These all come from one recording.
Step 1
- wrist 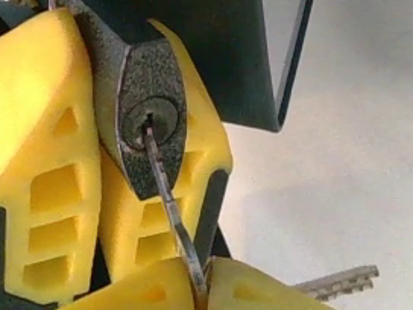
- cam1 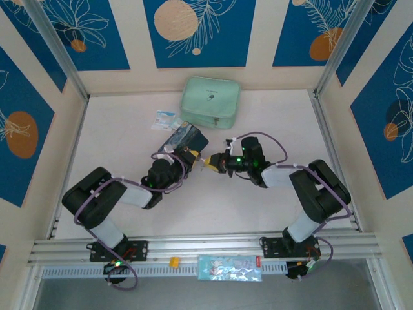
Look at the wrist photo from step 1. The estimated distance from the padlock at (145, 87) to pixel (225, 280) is 0.033 meters.
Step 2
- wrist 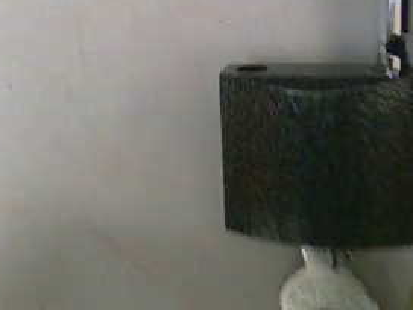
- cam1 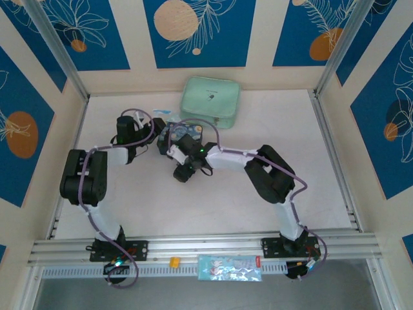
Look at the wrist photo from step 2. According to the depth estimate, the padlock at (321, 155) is 0.093 meters from the camera.
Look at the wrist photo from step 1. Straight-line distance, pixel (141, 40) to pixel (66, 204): 0.040 meters.
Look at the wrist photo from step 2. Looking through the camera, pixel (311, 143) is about 0.093 meters away.
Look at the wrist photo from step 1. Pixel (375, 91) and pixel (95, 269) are 0.145 meters apart.
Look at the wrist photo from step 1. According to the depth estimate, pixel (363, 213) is 0.269 meters from the camera.
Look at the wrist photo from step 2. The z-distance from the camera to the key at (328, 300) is 0.114 meters.
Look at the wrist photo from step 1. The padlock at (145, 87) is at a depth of 0.097 meters.
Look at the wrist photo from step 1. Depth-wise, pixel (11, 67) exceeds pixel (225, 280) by 0.021 meters.
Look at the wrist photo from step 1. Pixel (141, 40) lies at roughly 0.093 meters from the camera.
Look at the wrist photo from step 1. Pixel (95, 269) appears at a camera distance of 0.144 meters.
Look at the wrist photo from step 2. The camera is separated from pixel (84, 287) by 0.114 meters.
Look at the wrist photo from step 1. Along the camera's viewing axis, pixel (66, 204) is 0.116 meters out.
